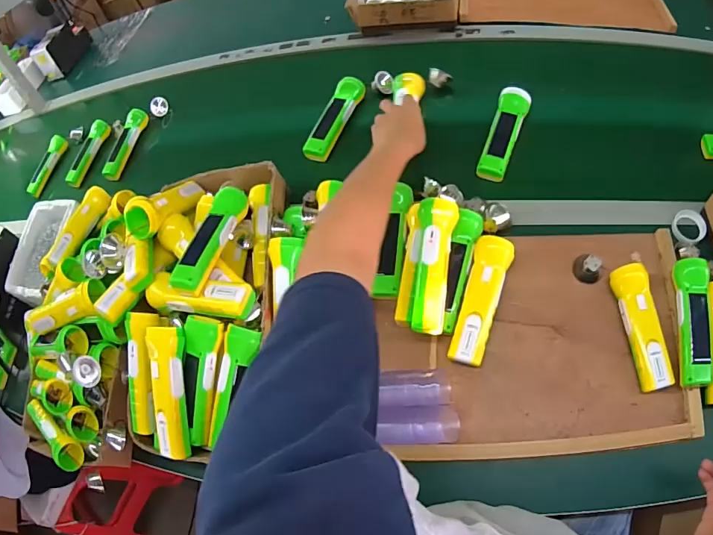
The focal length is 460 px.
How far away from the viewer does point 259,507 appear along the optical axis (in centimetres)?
17.1

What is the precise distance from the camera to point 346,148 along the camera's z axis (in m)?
0.820

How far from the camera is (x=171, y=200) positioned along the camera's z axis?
2.064ft

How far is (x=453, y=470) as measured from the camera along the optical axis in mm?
494

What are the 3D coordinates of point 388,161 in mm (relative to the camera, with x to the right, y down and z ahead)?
(37, -127, 546)

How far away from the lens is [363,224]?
438 mm

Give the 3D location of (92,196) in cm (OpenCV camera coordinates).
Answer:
(-46.9, -11.1, 70.2)

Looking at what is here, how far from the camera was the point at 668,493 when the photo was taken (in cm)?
40.9

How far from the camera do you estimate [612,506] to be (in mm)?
419

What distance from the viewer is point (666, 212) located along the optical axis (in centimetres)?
56.8

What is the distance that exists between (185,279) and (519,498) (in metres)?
0.457

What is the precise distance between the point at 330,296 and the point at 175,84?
93.7 centimetres

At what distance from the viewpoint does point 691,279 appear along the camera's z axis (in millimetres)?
472

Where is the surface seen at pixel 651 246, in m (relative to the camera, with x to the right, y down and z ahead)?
(0.411, -0.027, 0.552)

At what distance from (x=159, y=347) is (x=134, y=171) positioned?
1.872ft
